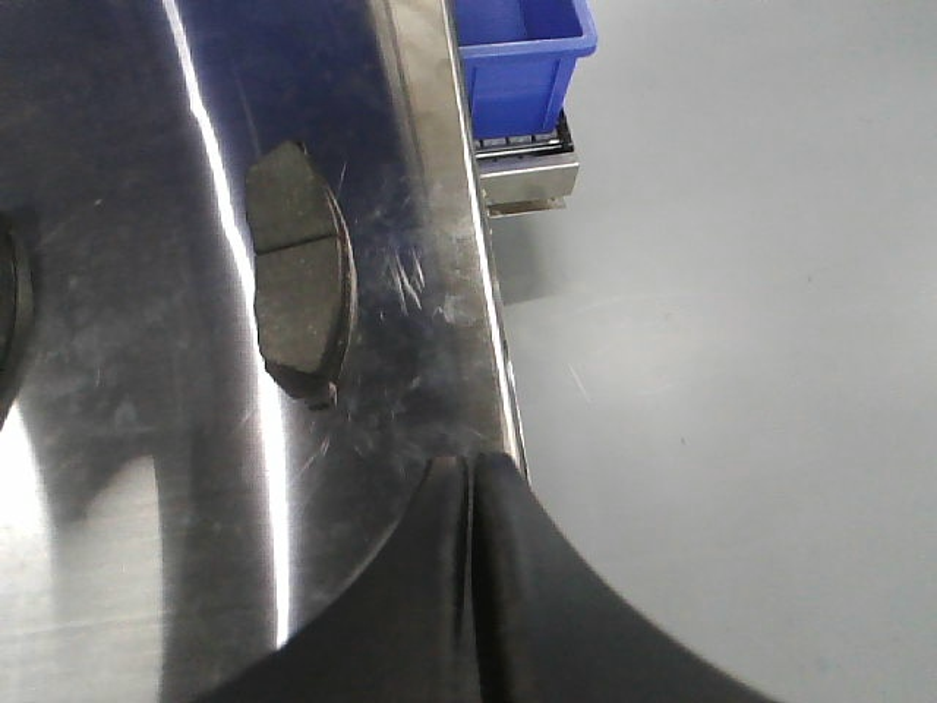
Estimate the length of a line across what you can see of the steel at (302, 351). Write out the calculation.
Physical size ≈ 18.7 cm
Edges: (25, 351), (504, 351)
Size in pixels = 504 − 25 = 479 px
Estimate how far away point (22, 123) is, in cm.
33.3
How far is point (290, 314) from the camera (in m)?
0.263
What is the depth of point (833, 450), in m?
1.090
